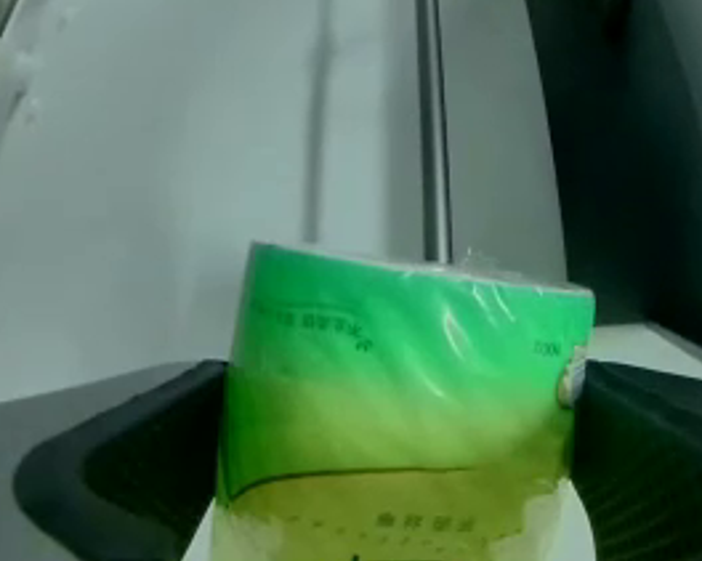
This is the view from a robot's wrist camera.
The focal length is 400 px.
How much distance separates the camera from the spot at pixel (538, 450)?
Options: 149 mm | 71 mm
71 mm

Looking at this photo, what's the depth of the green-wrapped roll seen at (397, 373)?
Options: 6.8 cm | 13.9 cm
6.8 cm

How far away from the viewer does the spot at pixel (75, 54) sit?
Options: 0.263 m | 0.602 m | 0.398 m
0.398 m

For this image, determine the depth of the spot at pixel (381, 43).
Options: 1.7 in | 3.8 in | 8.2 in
8.2 in

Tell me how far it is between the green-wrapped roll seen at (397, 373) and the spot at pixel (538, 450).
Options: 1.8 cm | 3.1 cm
3.1 cm

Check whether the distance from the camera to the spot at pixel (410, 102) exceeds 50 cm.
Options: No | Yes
No

